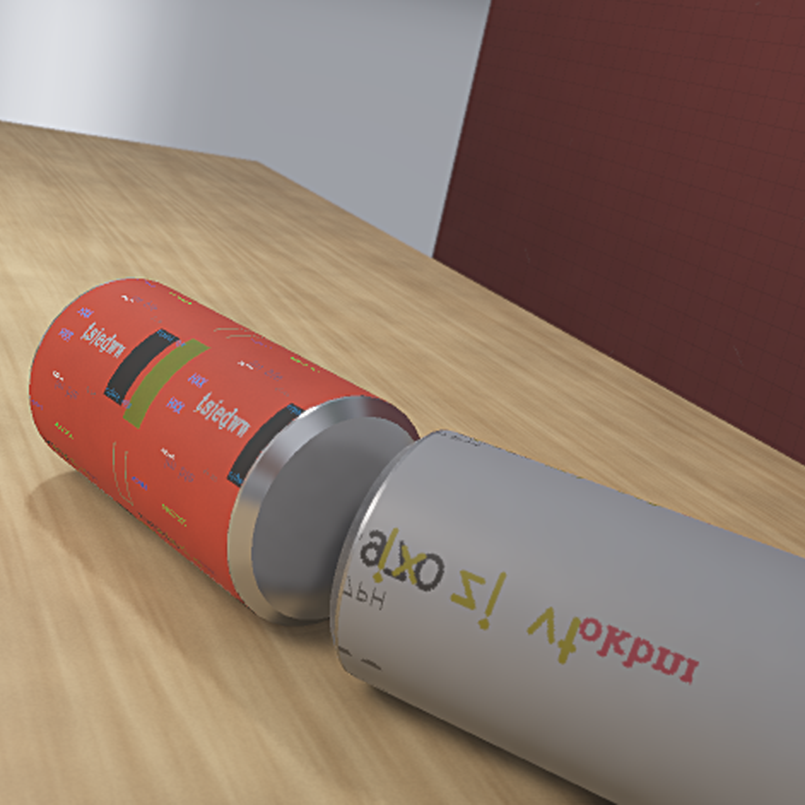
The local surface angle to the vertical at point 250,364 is 70 degrees.
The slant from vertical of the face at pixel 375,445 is 0 degrees.
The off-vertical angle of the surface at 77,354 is 26 degrees.
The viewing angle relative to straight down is 75 degrees.
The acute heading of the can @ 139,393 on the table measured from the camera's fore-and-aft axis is 45 degrees.
